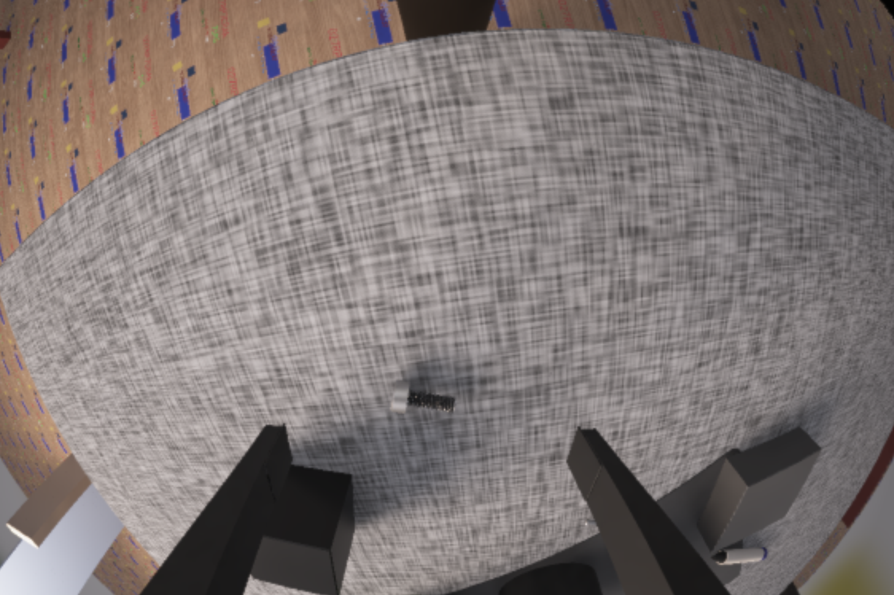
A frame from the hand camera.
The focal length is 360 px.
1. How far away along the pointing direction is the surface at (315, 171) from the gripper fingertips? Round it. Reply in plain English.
2 inches more.
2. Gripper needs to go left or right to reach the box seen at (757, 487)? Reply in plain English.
Right, as far as I can tell.
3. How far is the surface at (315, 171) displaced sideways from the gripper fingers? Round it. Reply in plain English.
Probably 2 inches left.
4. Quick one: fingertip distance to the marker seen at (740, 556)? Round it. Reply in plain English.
About 15 inches from the marker seen at (740, 556).
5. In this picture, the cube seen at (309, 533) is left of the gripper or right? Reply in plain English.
For the cube seen at (309, 533), it's left.
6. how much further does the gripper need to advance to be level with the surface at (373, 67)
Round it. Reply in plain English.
2 inches more.
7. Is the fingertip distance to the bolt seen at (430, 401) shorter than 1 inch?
No.
